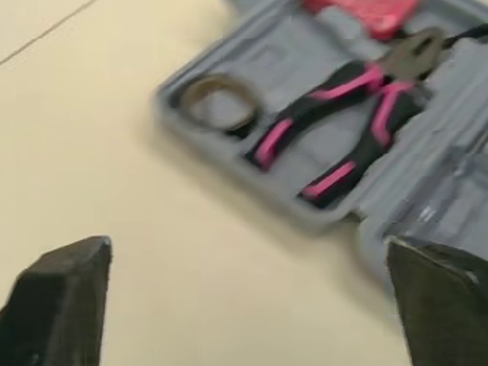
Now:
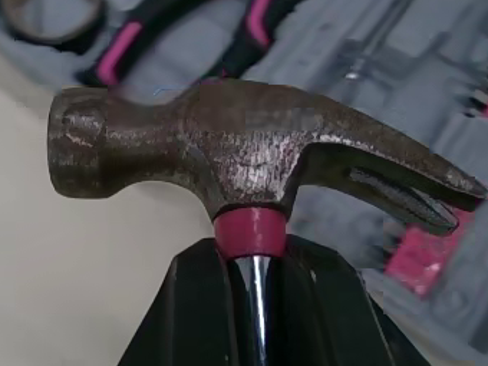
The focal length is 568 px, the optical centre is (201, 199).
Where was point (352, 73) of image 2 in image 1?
[458, 170]
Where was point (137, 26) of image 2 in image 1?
[288, 122]
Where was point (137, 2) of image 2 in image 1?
[286, 105]
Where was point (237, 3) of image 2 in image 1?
[360, 115]
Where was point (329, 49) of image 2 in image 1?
[439, 150]
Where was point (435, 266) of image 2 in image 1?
out of view
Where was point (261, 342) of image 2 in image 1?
moved
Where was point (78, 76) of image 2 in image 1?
[238, 157]
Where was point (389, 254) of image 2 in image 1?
out of view
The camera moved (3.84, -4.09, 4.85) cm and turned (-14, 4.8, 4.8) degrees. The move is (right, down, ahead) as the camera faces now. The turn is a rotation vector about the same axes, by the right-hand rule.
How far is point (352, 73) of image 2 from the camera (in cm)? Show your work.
Same point in image 1: (458, 170)
Lens distortion: small
Without the rotation = (458, 170) rotated by (14, -4.8, -4.8) degrees = (404, 10)
Parallax in y = 10 − 73 = -63 px
Pixels from centre = 10 − 199 = -189 px
Depth = (focal length × move down − pixels from centre × move ahead) / parallax = (568 × (-4.09) − (-189) × 4.85) / (-63) = (-2323.12 − (-916.65)) / (-63) = -1406.47 / (-63) = 22.3 cm
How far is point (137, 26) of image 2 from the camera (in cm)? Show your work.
Same point in image 1: (288, 122)
Lens distortion: small
Without the rotation = (288, 122) rotated by (14, -4.8, -4.8) degrees = (231, -31)
Parallax in x = 231 − 137 = 94 px
Pixels from centre = 231 − 201 = 30 px
Depth = (focal length × move right − pixels from centre × move ahead) / parallax = (568 × 3.84 − 30 × 4.85) / 94 = (2181.12 − 145.5) / 94 = 2035.62 / 94 = 21.7 cm
